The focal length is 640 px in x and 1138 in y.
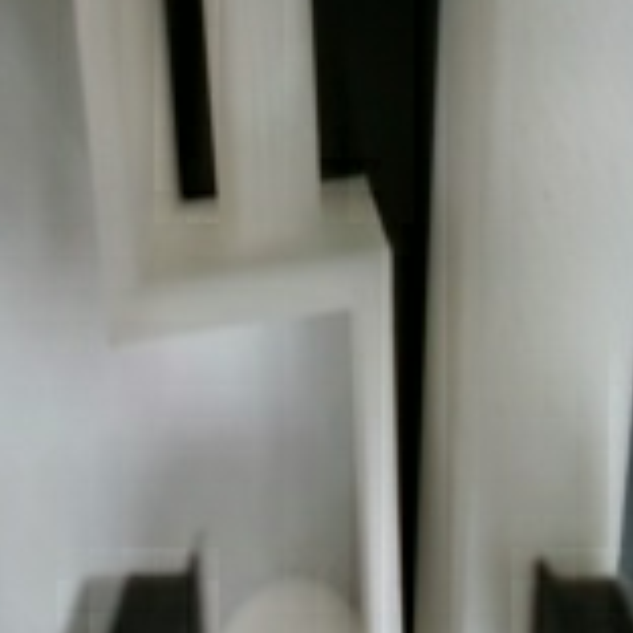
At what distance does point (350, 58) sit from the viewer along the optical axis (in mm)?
102

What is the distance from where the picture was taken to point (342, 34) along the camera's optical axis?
10.1 cm

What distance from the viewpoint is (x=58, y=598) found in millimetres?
114

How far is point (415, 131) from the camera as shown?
0.342 feet

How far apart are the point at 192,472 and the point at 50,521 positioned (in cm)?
2.5

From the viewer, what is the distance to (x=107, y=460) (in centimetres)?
11.0

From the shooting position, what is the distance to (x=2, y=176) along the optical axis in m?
0.102

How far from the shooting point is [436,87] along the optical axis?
4.06 inches

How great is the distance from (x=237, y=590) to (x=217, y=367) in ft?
0.074

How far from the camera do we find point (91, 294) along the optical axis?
105 mm

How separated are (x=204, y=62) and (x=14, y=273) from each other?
0.037 m

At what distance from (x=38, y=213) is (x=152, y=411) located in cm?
2.6

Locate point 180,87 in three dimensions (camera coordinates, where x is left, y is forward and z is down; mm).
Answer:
(21, 99, -20)

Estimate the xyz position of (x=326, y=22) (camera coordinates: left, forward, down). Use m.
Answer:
(-0.002, 0.101, -0.026)

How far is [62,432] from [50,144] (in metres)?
0.027

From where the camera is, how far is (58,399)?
10.8cm

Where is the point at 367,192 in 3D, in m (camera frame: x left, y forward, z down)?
(-0.008, 0.103, -0.011)
